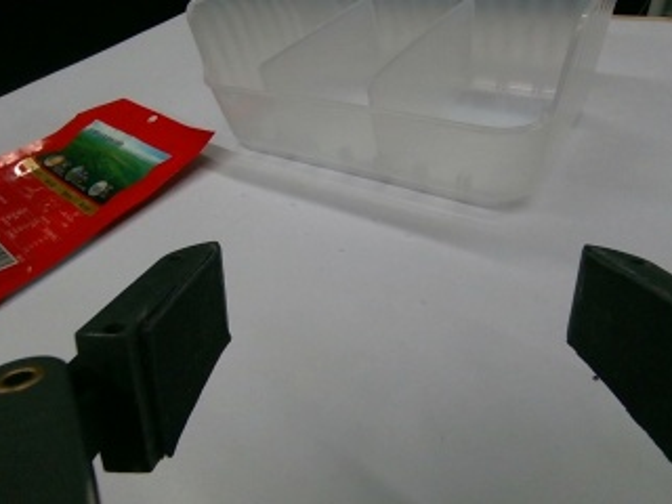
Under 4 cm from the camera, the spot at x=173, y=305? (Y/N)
N.
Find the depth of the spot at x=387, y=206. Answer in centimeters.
About 25.2 cm.
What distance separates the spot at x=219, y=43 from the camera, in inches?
About 12.2 in.
